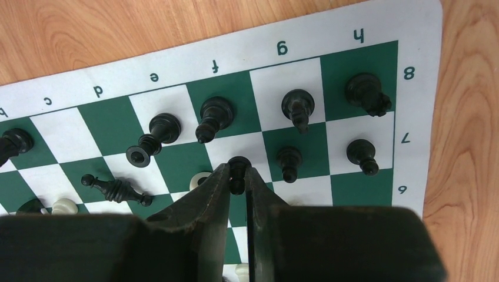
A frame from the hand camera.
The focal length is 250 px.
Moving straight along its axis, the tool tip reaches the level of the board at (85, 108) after 0.033 m.
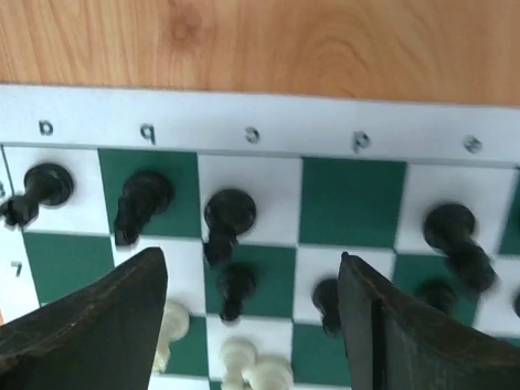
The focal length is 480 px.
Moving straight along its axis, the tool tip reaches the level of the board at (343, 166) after 0.035 m.
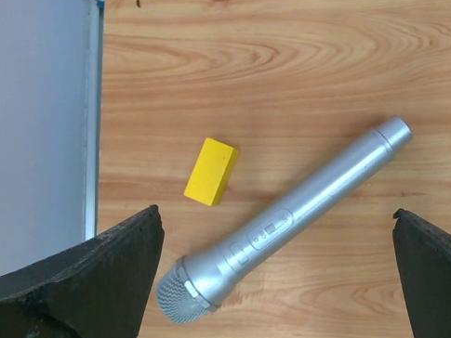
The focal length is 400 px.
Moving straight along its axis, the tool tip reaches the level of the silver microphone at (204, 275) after 0.046 m.
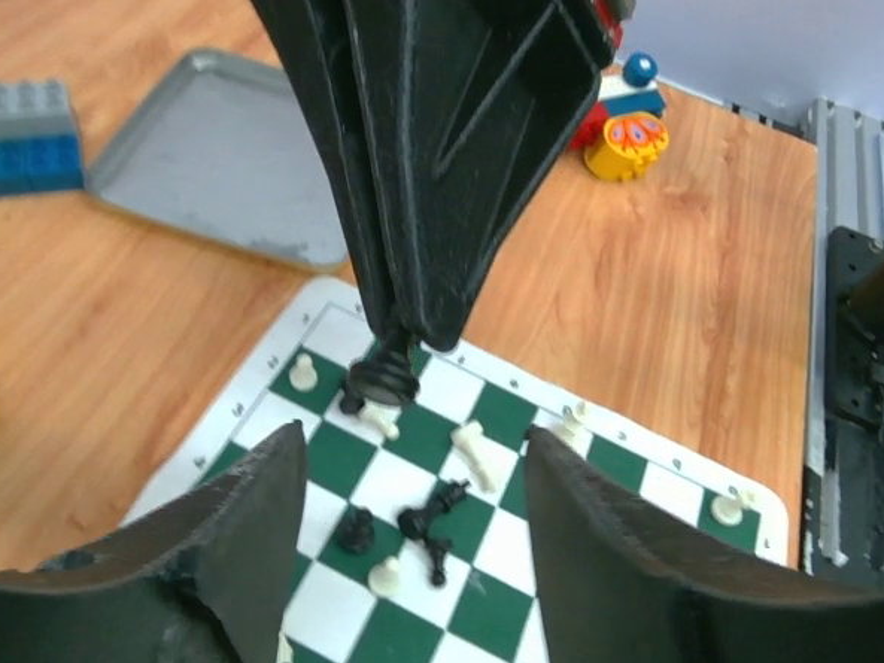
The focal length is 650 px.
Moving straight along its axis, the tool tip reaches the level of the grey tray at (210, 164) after 0.321 m.
